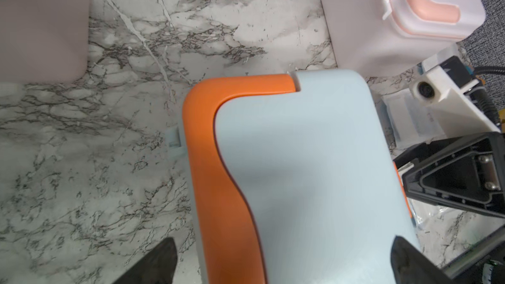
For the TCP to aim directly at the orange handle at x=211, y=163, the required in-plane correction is 4.0 cm to the left and 1.1 cm up.
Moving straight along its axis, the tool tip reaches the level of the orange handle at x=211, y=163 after 4.3 cm.
